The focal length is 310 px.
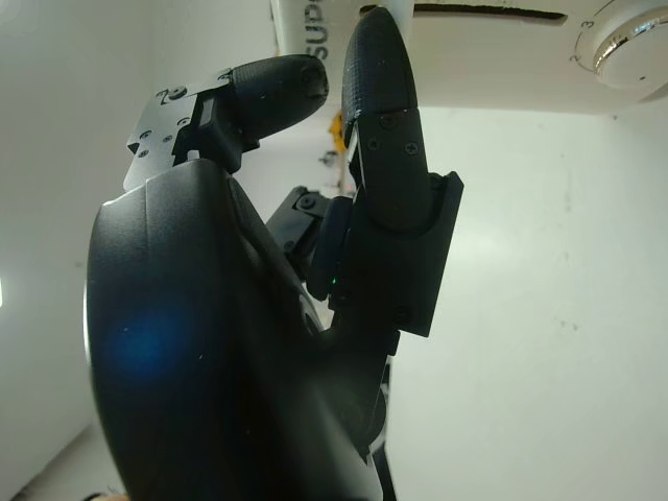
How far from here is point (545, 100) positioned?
13.2 centimetres

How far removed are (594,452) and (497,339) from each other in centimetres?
10.8

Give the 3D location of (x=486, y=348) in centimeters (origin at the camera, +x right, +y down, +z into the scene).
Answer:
(14.9, 9.8, 28.5)

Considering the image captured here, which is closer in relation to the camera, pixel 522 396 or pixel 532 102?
pixel 532 102

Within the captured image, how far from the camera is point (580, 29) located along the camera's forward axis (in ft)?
0.317

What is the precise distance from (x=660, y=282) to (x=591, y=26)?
0.115 meters

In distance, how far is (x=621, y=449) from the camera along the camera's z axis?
0.149m

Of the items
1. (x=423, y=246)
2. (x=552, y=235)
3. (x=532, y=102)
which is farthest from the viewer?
(x=552, y=235)

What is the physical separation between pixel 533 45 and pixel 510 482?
0.303 meters

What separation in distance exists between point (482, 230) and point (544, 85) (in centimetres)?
19.3

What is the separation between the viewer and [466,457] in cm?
32.4

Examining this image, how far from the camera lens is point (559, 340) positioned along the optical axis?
19.4cm

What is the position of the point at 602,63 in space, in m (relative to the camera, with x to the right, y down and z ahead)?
(0.087, -0.057, 0.095)

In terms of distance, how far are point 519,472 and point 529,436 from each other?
0.115 ft

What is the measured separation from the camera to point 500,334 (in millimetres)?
264

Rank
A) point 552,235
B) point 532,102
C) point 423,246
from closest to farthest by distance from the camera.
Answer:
point 423,246 → point 532,102 → point 552,235

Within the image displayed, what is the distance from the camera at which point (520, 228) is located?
23.8 cm

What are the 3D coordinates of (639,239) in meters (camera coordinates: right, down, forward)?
(0.149, -0.001, 0.144)

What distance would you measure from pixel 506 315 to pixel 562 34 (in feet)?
0.703

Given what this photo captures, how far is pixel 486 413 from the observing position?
0.932 ft

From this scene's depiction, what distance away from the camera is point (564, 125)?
19.3cm

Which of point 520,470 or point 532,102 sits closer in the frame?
point 532,102

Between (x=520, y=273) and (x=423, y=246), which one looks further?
(x=520, y=273)
